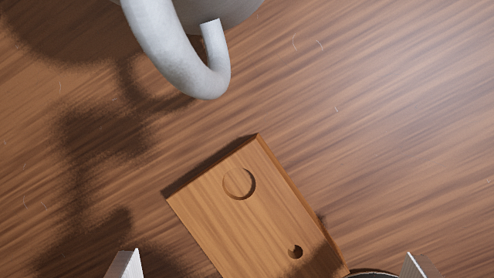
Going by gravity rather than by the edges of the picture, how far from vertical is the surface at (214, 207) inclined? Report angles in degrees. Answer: 90
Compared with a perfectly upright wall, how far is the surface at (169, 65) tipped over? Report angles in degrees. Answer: 39
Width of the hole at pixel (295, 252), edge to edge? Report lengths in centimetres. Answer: 0.8
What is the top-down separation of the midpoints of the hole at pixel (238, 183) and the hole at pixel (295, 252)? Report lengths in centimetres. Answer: 4.5
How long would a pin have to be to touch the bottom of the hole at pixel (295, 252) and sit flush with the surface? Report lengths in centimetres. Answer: 0.7
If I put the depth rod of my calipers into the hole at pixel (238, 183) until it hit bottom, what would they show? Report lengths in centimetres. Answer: 0.5
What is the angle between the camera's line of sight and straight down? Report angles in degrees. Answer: 10
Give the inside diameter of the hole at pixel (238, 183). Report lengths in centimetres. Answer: 1.7
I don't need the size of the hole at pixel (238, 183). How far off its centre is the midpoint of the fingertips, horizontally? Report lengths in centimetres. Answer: 2.7
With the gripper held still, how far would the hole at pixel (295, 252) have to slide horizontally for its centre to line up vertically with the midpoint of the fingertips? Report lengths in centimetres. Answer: 1.8
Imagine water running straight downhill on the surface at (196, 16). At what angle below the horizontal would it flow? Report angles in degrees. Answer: 87
